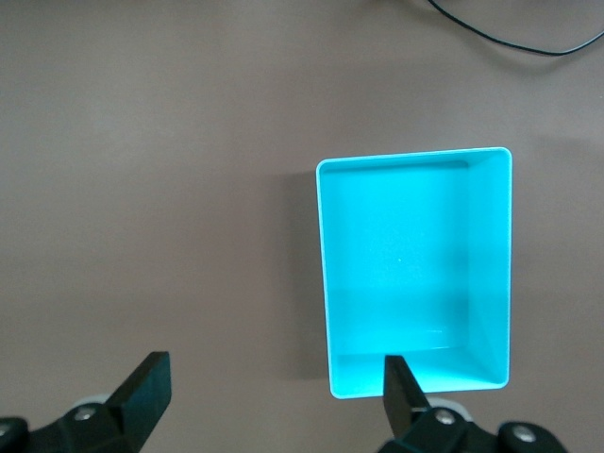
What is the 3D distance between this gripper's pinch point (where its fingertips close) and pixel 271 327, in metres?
0.435

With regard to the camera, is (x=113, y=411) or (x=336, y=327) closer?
(x=113, y=411)

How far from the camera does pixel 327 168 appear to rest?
1.663ft

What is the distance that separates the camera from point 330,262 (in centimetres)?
56.7

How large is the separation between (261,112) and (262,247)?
7.95 inches

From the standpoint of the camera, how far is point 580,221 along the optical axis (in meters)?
0.554

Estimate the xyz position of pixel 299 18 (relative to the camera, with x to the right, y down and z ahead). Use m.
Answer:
(-0.007, -0.299, 0.517)

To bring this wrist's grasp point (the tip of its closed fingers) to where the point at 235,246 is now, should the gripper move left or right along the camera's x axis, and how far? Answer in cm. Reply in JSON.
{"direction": "left", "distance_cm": 9.6}

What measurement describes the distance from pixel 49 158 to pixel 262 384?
1.594 ft

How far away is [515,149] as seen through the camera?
54.0 centimetres

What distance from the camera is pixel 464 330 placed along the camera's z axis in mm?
583

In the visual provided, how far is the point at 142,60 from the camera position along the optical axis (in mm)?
527

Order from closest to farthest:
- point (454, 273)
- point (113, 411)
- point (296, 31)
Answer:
1. point (113, 411)
2. point (296, 31)
3. point (454, 273)

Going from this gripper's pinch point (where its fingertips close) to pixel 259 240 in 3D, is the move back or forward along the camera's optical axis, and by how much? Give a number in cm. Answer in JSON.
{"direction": "forward", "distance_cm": 40.0}

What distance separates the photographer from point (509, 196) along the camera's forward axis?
1.479ft

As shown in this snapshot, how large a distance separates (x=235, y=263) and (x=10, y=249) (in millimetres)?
355

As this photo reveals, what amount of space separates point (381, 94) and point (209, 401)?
21.98 inches

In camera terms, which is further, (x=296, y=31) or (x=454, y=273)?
(x=454, y=273)

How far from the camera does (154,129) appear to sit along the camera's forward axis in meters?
0.541

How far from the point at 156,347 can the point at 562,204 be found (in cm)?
67.7

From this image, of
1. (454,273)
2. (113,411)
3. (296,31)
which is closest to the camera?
(113,411)

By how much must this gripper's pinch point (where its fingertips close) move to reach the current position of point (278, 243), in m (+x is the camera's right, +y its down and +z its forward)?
(-0.028, -0.037, 0.400)

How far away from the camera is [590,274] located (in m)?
0.566

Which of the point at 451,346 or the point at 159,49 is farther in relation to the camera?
the point at 451,346

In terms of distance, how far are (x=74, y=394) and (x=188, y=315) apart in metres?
0.243

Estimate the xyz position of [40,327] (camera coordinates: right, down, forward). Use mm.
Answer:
(-429, 162, 588)

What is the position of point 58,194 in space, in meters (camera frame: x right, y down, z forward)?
(-0.378, -0.051, 0.556)
